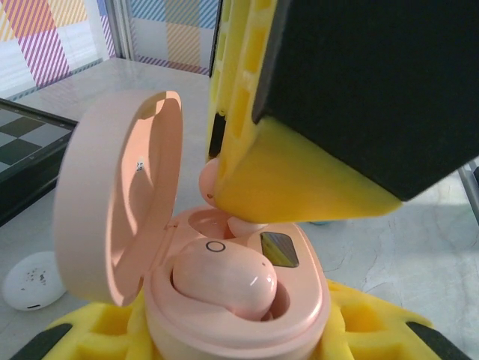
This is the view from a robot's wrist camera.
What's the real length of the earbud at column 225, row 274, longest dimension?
2.1 centimeters
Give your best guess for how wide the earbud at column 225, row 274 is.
1.3 centimeters
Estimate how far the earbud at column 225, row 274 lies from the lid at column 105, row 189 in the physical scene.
2.6 centimeters
